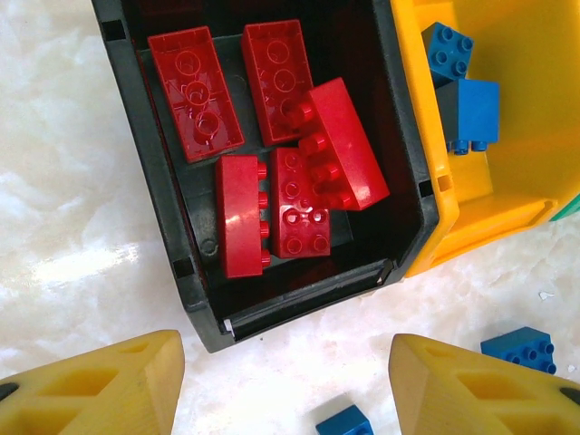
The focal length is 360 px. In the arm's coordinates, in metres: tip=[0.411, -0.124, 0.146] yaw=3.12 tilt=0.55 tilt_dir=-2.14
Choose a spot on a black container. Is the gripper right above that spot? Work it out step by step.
Black container: at (159, 195)
Where the gripper would land: (224, 281)
Error right in the picture ~ -0.034 m
Error up in the picture ~ 0.043 m
Picture right, in the arm's axes = (cos(yaw), sin(yaw)) = (cos(3.12), sin(3.12)) = (-1.000, 0.022)
Picture up, in the arm's axes = (-sin(yaw), cos(yaw)) = (-0.022, -1.000)
Move = error right * picture right + error up * picture up = -0.034 * (-1.000, 0.022) + 0.043 * (-0.022, -1.000) = (0.033, -0.044) m
New position = tip + move = (0.411, -0.124) + (0.033, -0.044) = (0.444, -0.168) m
Length of the move = sqrt(0.033**2 + (-0.044)**2) = 0.055 m
Lined up (within 0.02 m)? 0.055 >= 0.02, so no
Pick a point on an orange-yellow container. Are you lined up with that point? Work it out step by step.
Orange-yellow container: at (535, 136)
Where the gripper would land: (224, 281)
Error right in the picture ~ 0.193 m
Error up in the picture ~ 0.091 m
Picture right, in the arm's axes = (cos(yaw), sin(yaw)) = (cos(3.12), sin(3.12)) = (-1.000, 0.022)
Picture up, in the arm's axes = (-sin(yaw), cos(yaw)) = (-0.022, -1.000)
Move = error right * picture right + error up * picture up = 0.193 * (-1.000, 0.022) + 0.091 * (-0.022, -1.000) = (-0.195, -0.087) m
New position = tip + move = (0.411, -0.124) + (-0.195, -0.087) = (0.216, -0.211) m
Length of the move = sqrt((-0.195)**2 + (-0.087)**2) = 0.214 m
Lined up (within 0.02 m)? 0.214 >= 0.02, so no
